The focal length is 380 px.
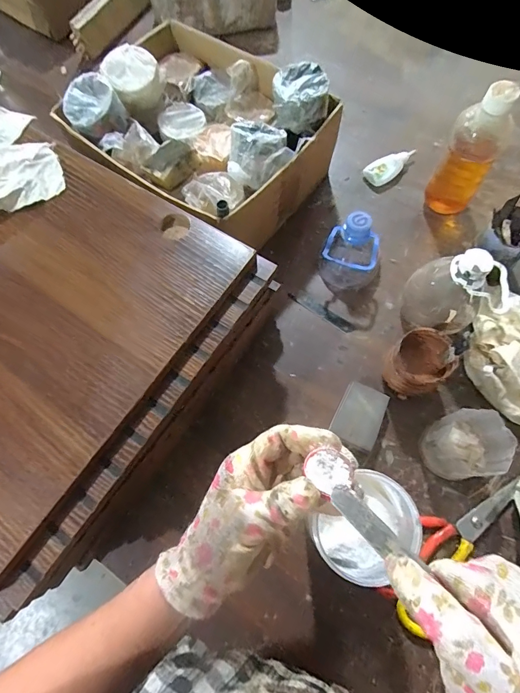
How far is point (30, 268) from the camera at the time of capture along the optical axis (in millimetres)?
394

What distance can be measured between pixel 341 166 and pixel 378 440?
0.430m

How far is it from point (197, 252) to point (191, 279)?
3.3cm

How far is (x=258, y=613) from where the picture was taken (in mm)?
396

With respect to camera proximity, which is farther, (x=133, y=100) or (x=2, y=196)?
(x=133, y=100)

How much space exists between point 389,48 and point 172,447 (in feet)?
2.536

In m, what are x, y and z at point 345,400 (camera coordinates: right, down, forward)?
(0.104, 0.065, 0.460)

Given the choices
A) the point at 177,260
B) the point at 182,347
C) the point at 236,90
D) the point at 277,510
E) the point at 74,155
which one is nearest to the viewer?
the point at 277,510

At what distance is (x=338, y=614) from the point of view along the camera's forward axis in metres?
0.399

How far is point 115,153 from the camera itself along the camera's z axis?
481 millimetres

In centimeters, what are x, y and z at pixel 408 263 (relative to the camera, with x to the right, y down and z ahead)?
(21.0, -11.8, 53.4)

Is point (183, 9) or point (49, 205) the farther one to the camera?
point (183, 9)

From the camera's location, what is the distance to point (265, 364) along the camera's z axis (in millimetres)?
493

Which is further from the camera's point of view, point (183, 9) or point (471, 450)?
point (183, 9)

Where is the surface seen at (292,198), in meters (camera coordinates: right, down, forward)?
(0.046, -0.212, 0.542)

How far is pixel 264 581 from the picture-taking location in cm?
40.8

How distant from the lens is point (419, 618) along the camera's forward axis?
18.1 cm

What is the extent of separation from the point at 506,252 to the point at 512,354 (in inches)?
5.20

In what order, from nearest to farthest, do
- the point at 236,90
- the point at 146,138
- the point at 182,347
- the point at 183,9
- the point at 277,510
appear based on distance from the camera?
the point at 277,510 → the point at 182,347 → the point at 146,138 → the point at 236,90 → the point at 183,9

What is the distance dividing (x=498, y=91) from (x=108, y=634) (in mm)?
608

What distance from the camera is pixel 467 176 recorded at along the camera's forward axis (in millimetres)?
496

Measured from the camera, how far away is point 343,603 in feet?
1.317

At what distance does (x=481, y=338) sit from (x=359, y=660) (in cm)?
38.2
